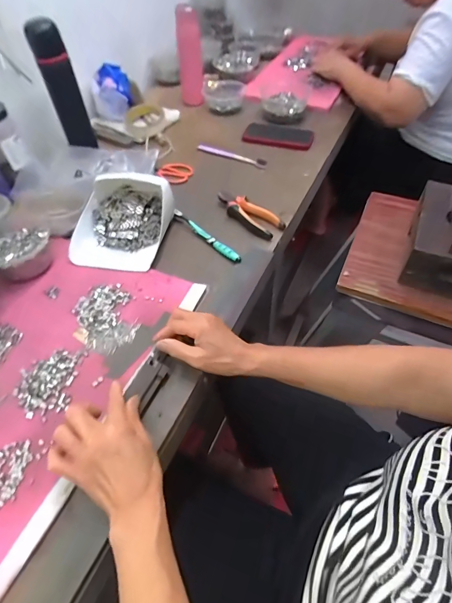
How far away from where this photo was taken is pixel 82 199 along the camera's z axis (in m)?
0.660

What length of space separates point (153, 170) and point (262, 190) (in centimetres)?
26.8

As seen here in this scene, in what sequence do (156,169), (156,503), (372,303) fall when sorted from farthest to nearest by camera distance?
(156,169)
(372,303)
(156,503)

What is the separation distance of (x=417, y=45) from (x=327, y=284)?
649mm

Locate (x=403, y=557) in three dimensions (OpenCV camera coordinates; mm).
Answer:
(136, 195, 269)

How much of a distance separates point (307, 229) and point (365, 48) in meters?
0.615

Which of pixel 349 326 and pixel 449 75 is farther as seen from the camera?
pixel 449 75

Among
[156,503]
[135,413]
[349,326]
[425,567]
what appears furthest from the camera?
[349,326]

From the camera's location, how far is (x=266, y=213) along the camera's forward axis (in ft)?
2.144

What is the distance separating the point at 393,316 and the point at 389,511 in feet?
1.199

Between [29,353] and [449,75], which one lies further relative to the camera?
[449,75]

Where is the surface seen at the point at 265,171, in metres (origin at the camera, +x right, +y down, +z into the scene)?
(0.093, -0.301, 0.803)

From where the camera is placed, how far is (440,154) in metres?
1.028

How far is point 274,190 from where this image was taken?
854mm

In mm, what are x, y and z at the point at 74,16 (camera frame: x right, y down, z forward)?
(-607, -1141, 1386)

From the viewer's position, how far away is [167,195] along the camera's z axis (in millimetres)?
627

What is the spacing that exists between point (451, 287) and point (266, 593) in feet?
1.707

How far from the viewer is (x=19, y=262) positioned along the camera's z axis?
0.537 m

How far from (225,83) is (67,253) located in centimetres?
73.2

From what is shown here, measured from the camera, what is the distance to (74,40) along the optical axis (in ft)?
4.764

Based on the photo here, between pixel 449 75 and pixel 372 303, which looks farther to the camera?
pixel 449 75

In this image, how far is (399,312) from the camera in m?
0.591

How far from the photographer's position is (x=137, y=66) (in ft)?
4.611
